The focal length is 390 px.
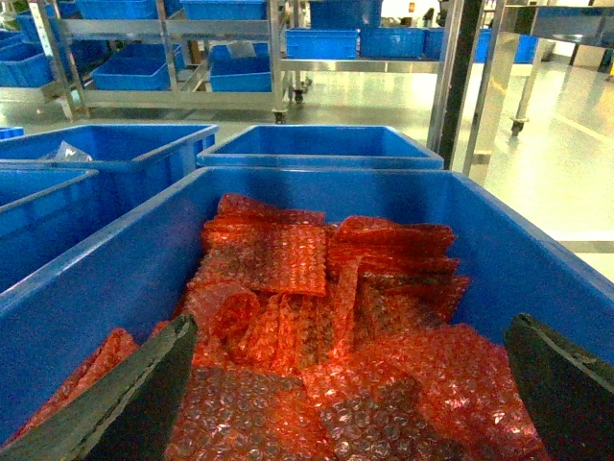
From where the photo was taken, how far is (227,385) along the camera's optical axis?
0.24 metres

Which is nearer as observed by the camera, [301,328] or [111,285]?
[111,285]

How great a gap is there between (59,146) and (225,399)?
0.77 metres

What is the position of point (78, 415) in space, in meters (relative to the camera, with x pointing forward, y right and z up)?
(0.065, -0.040, -0.030)

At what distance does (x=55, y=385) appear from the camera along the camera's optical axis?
0.743 feet

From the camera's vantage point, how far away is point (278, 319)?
0.33m

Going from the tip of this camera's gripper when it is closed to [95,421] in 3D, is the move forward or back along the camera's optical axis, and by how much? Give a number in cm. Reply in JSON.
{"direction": "back", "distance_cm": 3.7}

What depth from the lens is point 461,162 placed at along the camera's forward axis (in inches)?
32.39

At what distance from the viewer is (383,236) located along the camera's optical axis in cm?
43.0

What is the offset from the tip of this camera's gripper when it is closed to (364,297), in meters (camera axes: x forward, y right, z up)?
(0.295, 0.042, -0.037)

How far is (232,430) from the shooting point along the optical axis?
213mm

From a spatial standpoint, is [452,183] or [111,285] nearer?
[111,285]

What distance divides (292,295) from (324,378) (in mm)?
122

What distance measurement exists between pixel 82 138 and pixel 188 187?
2.241 ft

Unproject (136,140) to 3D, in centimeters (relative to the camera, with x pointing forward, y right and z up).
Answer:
(96.1, -44.5, 24.6)

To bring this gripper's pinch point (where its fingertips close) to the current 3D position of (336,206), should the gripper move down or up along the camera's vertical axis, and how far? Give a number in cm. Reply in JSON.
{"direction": "up", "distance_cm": 6.8}

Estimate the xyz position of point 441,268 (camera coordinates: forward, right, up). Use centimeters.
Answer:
(42.4, 14.0, -3.3)

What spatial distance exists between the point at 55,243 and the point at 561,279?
0.50m

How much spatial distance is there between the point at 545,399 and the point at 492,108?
76.9 centimetres

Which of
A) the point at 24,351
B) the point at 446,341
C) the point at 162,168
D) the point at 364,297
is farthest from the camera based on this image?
the point at 162,168

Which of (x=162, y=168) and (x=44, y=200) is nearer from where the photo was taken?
(x=44, y=200)

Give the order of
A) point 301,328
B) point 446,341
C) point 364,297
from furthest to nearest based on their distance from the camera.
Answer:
point 364,297, point 301,328, point 446,341

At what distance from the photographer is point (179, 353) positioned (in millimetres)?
88

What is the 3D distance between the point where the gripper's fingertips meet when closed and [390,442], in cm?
15.4

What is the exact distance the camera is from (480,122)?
0.75 metres

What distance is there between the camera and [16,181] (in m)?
0.52

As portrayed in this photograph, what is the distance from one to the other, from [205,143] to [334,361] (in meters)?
0.71
